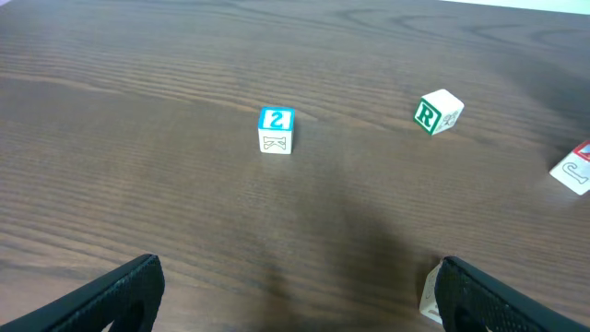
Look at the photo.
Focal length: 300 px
Operator: To bring the cube at [570, 171] over to the block at [439, 110], does the robot need to move it down or up in the image? Return JSON.
Robot: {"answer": "up"}
Operator: Keeping the cube at [570, 171] where it is, which way must the block at [439, 110] be moved to reach it, right or left? Return JSON.
Robot: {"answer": "right"}
Operator: If we drive the gripper forward 14 centimeters, do the fingertips stop short of the point where they'd be even with the block at [439, 110]? Return JSON.
Robot: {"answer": true}
